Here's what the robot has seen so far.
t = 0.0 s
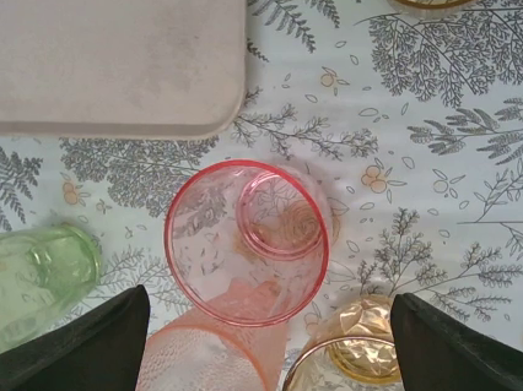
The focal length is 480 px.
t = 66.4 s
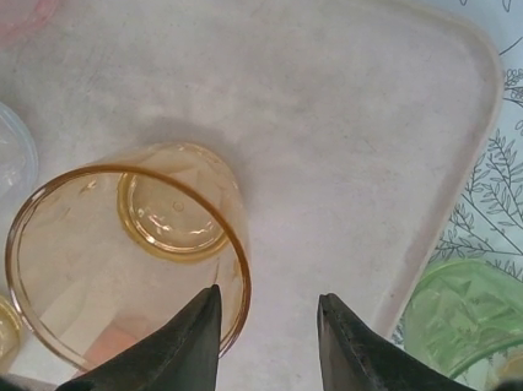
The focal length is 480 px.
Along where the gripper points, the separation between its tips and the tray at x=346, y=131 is 11 centimetres.
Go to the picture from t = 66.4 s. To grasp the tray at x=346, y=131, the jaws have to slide right.
